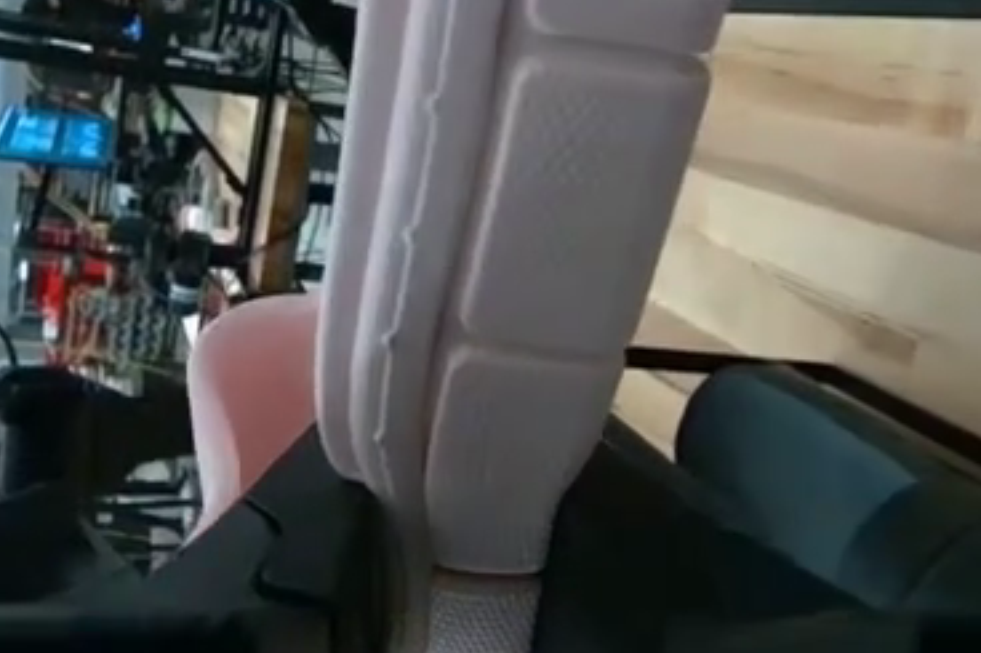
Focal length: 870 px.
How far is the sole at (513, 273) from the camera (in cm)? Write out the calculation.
Real span ~ 2.7 cm
Opposite edges: (331, 253), (649, 288)
Span in pixels = sqrt((649 - 331)**2 + (288 - 253)**2) = 320 px
Distance = focal length * real span / span in pixels = 870 * 2.7 / 320 = 7.3 cm
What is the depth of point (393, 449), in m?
0.079
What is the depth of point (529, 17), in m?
0.064
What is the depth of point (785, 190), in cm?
47.5
